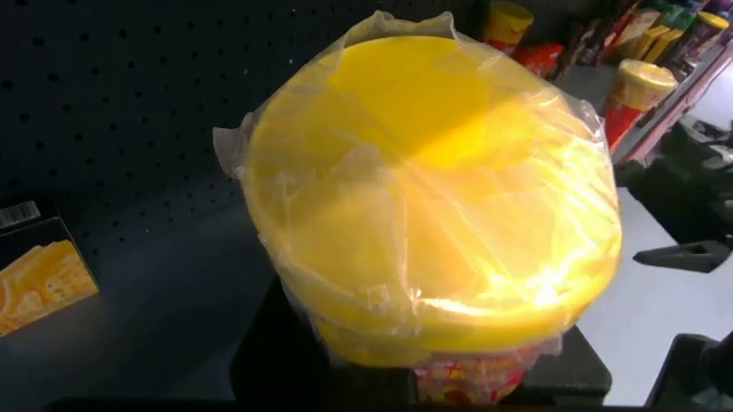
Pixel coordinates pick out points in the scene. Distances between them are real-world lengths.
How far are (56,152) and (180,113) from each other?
97 mm

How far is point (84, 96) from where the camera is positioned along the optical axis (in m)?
0.273

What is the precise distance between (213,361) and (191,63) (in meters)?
0.258

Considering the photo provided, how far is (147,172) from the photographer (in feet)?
1.140

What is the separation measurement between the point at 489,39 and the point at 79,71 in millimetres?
492

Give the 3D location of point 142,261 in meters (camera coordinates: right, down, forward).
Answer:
(-0.229, 0.053, 0.379)

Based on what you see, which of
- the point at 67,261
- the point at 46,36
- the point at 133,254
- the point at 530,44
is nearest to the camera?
the point at 46,36

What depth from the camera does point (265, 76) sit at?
375 mm

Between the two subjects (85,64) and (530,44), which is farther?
(530,44)

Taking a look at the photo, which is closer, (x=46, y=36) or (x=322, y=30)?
(x=46, y=36)

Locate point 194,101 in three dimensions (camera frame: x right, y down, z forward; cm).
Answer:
(-15.7, -9.8, 33.8)

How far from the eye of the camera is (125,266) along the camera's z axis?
37.1cm

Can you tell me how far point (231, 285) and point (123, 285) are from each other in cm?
10.0

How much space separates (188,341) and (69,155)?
0.183m

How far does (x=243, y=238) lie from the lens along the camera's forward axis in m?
0.427

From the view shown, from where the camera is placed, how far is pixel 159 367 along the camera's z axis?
316mm

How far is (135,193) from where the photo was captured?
356 millimetres

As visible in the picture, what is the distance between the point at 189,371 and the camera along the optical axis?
0.319 m

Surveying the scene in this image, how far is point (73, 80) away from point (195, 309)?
0.214 metres

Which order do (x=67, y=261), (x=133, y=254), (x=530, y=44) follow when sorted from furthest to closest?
(x=530, y=44), (x=133, y=254), (x=67, y=261)

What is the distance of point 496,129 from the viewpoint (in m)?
0.071

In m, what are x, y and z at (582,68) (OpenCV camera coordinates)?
(0.590, -0.389, 1.031)

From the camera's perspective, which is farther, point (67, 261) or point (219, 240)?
point (219, 240)
